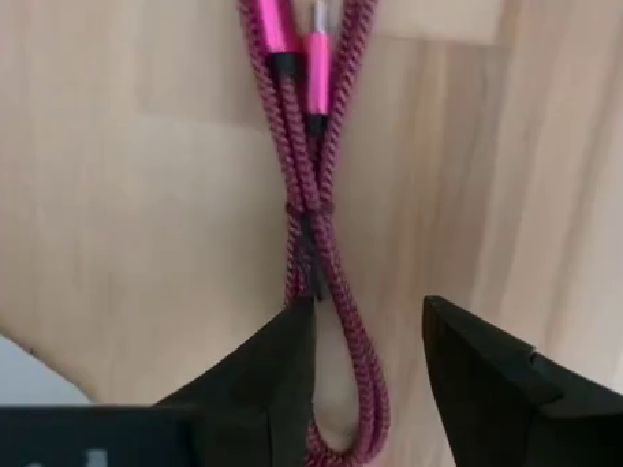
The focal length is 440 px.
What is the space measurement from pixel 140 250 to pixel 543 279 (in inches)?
4.26

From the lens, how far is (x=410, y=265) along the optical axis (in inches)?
4.60

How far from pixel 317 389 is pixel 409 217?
5.4 centimetres

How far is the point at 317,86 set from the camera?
0.103 metres

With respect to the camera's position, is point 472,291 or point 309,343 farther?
point 472,291

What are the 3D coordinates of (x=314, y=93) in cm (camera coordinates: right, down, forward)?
(0.1, -3.3, 10.3)

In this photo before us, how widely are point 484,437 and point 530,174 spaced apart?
7.0 cm

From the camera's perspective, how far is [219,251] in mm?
117

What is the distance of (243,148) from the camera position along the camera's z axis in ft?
0.369

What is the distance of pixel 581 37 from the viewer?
106 mm

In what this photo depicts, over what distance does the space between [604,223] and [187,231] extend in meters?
0.111

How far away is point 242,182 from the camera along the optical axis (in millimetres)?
114

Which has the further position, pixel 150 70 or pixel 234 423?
pixel 150 70

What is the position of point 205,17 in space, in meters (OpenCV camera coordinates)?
(-0.025, -0.052, 0.107)

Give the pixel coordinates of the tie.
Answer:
(306, 266)

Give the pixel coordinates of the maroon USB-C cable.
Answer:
(308, 193)

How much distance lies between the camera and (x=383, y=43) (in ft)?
0.352

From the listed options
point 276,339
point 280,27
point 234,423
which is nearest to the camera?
point 234,423

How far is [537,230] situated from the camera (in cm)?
11.5
